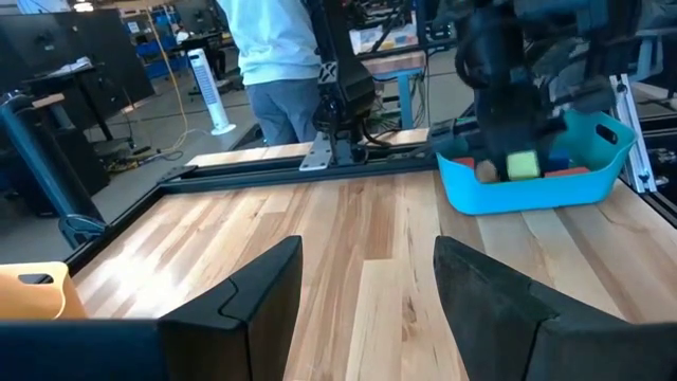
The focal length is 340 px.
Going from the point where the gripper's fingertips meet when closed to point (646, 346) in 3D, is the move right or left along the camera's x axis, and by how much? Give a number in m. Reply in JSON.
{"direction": "right", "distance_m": 0.027}

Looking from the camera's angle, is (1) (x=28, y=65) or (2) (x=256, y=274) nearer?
(2) (x=256, y=274)

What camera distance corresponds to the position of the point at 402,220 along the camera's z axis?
43.9cm

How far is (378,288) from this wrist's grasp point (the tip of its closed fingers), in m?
0.25

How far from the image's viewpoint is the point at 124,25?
418.5 cm

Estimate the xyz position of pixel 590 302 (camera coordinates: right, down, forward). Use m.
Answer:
(0.211, 0.091, 0.286)

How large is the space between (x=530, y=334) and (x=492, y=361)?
1.7cm

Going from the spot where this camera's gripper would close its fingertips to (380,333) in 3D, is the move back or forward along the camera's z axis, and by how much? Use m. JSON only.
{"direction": "forward", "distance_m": 0.191}

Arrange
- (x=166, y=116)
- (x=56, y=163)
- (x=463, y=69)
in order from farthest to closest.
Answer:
(x=166, y=116)
(x=56, y=163)
(x=463, y=69)

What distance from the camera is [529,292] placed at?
69 millimetres

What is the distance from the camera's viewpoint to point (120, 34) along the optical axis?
4106 millimetres

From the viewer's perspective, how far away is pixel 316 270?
389mm

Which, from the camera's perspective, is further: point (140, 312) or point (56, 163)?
point (56, 163)

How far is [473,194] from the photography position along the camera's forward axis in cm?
39.0

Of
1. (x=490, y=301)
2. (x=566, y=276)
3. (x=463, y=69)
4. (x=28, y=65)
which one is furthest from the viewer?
(x=28, y=65)

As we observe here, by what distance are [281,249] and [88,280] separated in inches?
19.65

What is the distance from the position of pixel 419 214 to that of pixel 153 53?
17.487 ft

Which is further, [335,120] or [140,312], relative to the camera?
[335,120]

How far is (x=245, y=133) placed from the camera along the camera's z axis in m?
3.70

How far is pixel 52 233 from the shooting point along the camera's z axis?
261.6 centimetres

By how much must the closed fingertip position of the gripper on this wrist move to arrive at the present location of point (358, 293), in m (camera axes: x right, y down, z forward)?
(0.007, 0.082, 0.236)

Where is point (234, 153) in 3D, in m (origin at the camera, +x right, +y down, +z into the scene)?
(-0.236, -0.088, 0.762)

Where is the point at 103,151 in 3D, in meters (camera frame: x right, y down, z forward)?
(-2.637, -0.462, 3.772)

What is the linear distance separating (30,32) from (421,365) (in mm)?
4440

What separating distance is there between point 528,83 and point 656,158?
0.31m

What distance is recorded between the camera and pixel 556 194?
382 millimetres

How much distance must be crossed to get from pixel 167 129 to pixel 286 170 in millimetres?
4171
